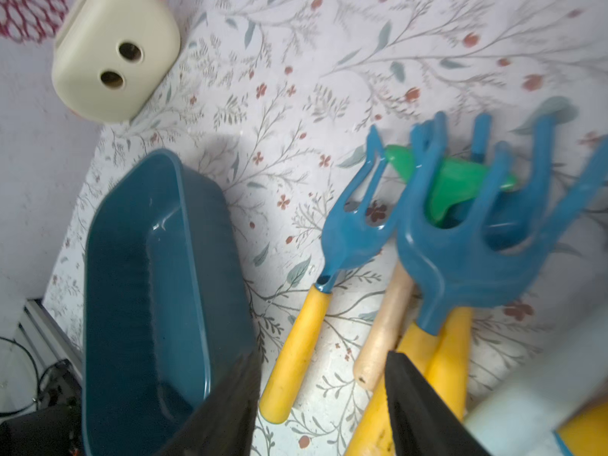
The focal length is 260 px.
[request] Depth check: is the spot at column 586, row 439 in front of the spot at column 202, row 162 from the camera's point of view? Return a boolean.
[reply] true
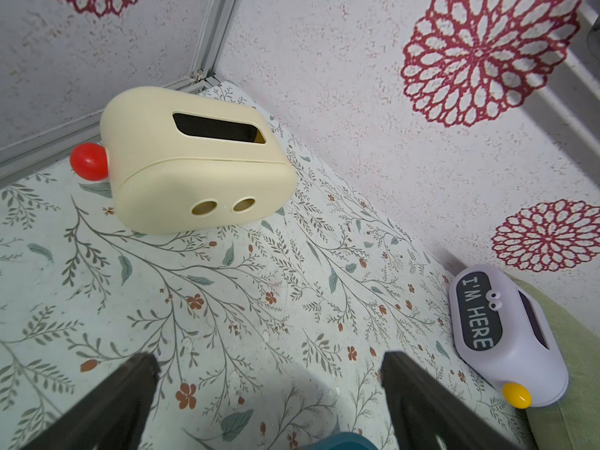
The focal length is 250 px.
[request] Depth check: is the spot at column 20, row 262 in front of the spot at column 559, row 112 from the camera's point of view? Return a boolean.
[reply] true
